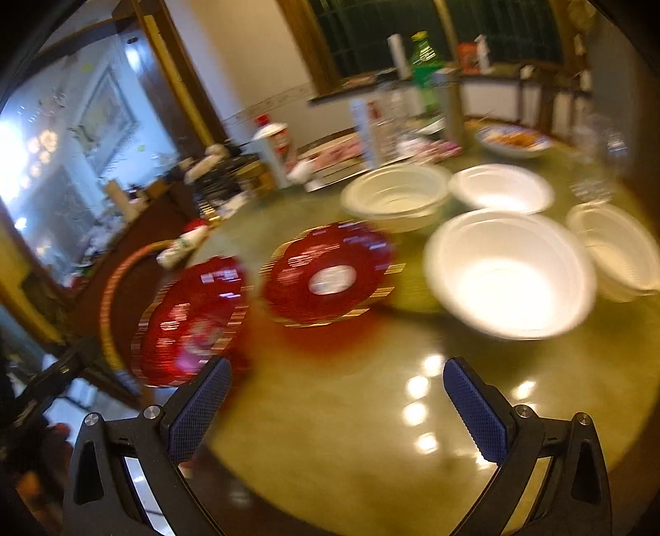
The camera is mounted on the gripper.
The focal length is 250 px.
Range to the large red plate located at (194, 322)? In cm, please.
32.7 cm.
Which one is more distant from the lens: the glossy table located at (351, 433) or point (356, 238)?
Point (356, 238).
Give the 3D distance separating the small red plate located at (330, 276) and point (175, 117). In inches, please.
67.6 in.
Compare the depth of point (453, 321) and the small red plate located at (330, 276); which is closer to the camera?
Point (453, 321).
